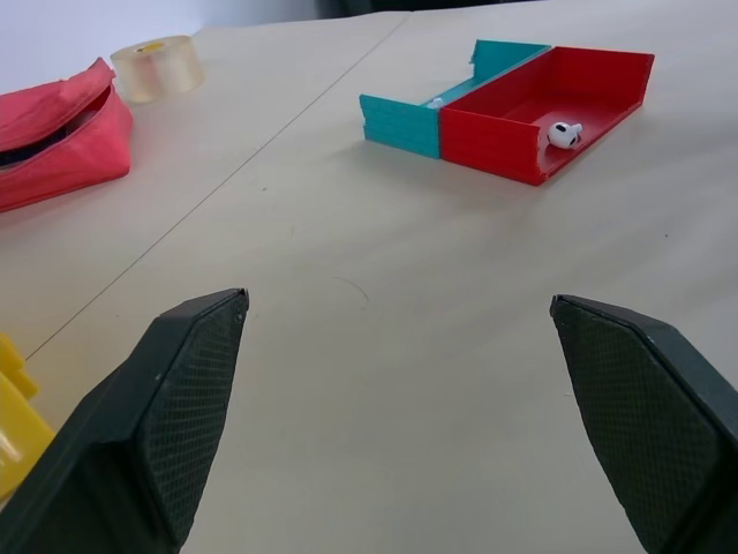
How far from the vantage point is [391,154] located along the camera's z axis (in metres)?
0.368

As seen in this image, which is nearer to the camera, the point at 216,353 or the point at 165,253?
the point at 216,353

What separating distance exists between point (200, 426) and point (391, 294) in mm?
170

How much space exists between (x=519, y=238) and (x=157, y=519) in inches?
9.10

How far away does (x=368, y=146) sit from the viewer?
0.388 m

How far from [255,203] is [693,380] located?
31.7 centimetres

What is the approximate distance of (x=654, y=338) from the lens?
0.072m

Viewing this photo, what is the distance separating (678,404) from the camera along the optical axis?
0.208ft

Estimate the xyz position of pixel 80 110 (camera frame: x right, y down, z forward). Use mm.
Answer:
(-251, -148, 393)

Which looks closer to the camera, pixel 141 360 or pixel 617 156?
pixel 141 360

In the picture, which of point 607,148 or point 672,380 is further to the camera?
point 607,148

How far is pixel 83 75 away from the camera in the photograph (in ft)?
1.340

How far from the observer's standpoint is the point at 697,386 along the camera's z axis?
63 millimetres

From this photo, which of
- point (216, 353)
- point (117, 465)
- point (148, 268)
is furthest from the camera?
point (148, 268)

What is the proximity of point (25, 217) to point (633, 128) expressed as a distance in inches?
19.75

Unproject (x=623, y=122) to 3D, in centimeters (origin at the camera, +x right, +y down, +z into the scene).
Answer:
(19.4, -11.9, 34.2)

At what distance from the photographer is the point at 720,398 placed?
6.1cm

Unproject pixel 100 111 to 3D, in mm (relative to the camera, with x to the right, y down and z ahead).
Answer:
(-235, -148, 396)

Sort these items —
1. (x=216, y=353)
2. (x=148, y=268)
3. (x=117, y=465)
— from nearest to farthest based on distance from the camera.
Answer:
(x=117, y=465)
(x=216, y=353)
(x=148, y=268)

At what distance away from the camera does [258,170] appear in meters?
0.386

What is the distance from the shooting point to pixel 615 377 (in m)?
0.078

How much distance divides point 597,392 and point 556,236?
0.184 m

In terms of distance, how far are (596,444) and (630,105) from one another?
0.342 metres
